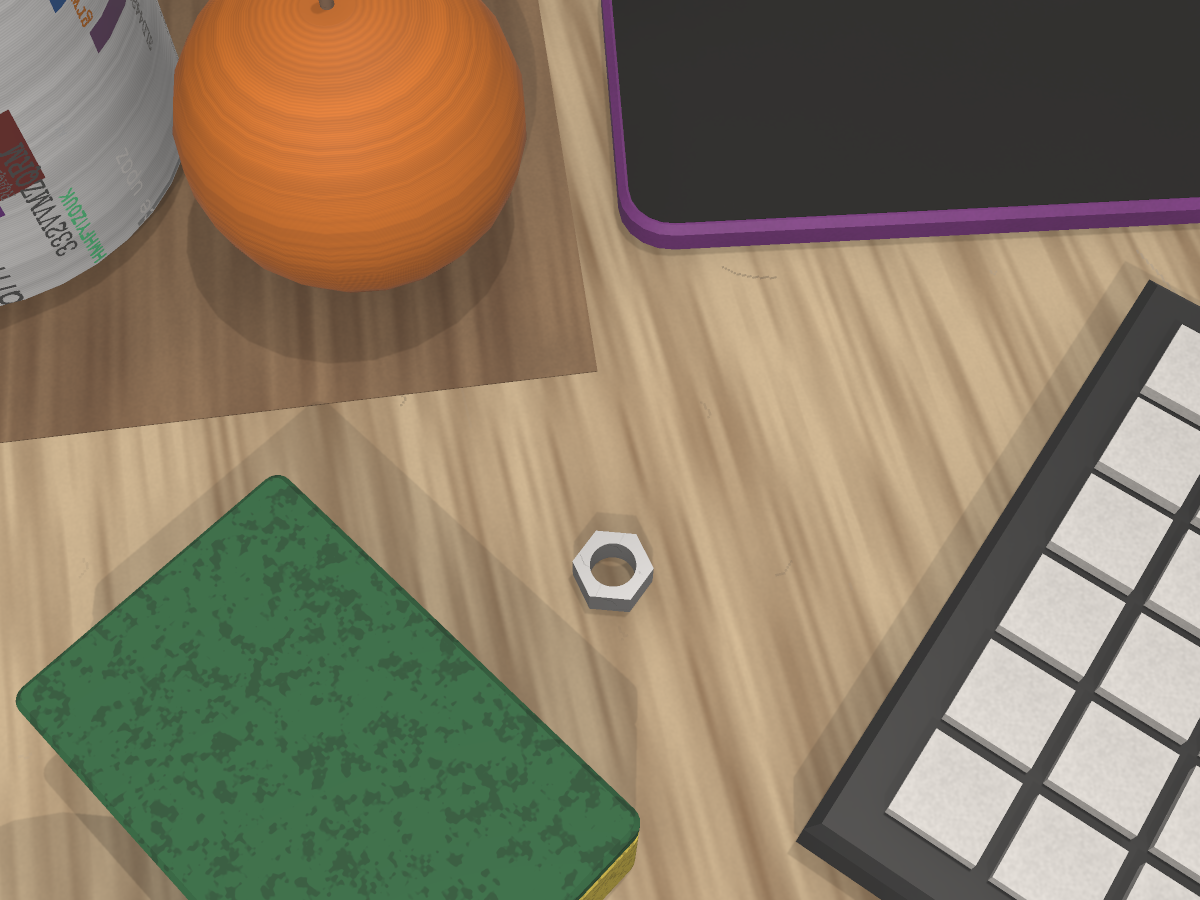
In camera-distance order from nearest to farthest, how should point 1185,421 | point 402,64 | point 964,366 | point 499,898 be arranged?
point 499,898, point 402,64, point 1185,421, point 964,366

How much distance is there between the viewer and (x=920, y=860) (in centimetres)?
23.8

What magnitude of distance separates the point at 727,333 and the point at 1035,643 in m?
0.087

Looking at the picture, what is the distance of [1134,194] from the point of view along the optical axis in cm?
30.3

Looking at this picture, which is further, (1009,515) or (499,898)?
(1009,515)

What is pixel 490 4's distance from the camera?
33.5 centimetres

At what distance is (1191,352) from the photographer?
0.277m

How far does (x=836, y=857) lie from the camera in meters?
0.244

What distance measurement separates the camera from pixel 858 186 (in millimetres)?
304

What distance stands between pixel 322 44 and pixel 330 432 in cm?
7.5

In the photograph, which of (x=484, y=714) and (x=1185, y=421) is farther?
(x=1185, y=421)

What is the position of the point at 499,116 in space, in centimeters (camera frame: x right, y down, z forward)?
(-1.8, -6.0, 26.7)

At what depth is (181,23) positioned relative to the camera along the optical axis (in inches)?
13.07

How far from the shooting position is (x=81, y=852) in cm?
25.2

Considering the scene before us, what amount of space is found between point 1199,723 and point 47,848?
196 mm

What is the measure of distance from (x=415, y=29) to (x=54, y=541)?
116mm

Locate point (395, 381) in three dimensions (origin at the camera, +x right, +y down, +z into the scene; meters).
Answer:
(-0.040, -0.014, 0.292)
